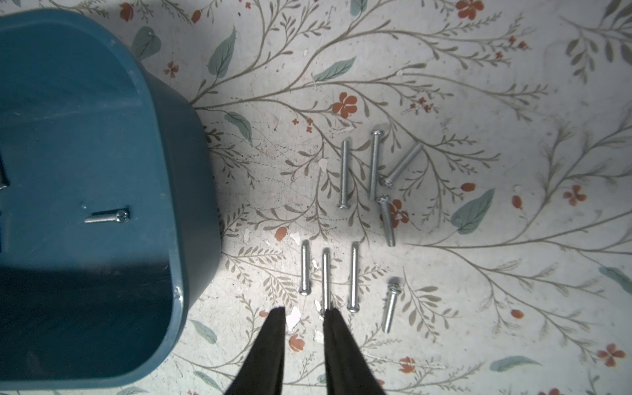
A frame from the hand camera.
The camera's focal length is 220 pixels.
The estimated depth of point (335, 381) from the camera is 6.4 centimetres.
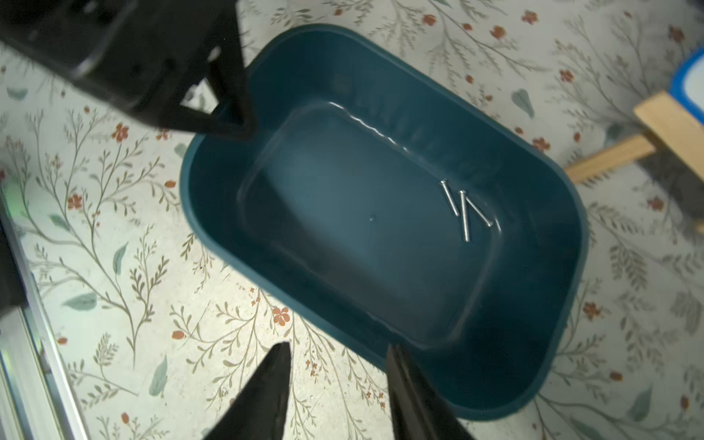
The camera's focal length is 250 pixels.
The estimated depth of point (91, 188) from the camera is 24.7 centimetres.
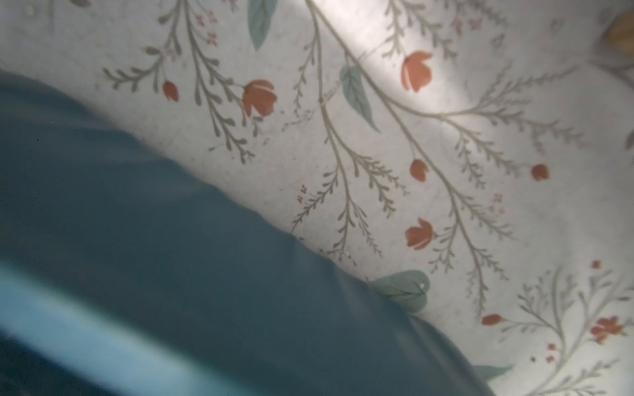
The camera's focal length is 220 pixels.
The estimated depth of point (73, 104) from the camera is 7.7 centimetres.
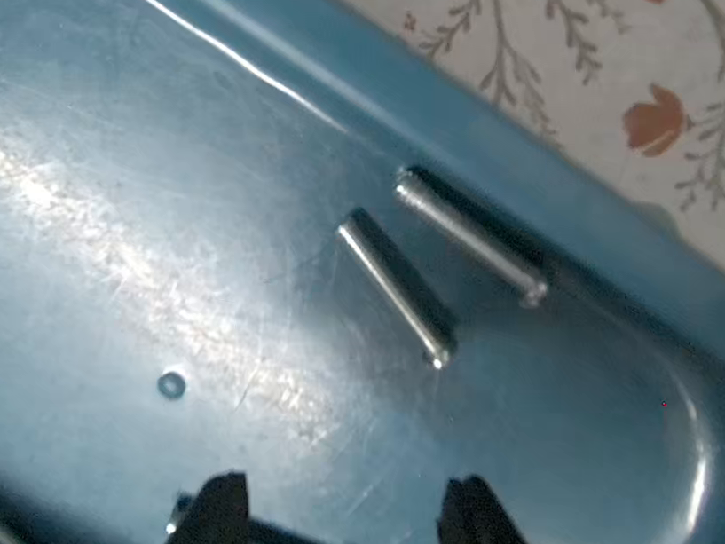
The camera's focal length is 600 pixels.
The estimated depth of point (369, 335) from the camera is 12.9 centimetres.
